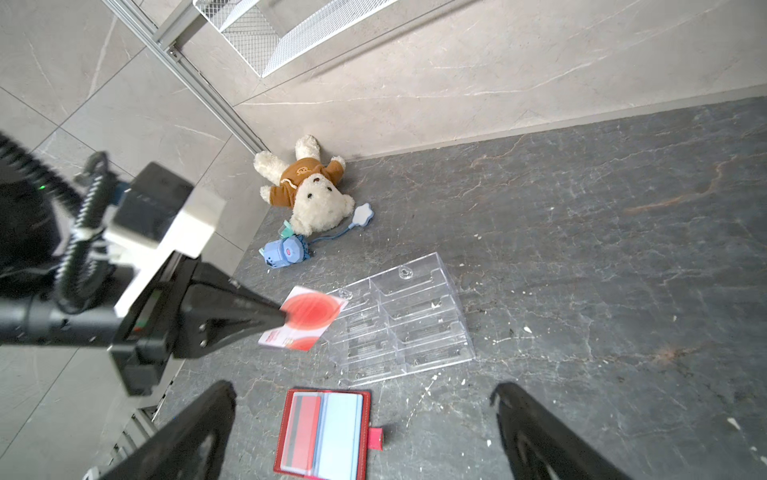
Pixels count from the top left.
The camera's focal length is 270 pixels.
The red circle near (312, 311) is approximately 48 mm in width.
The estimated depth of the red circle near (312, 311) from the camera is 245 mm.
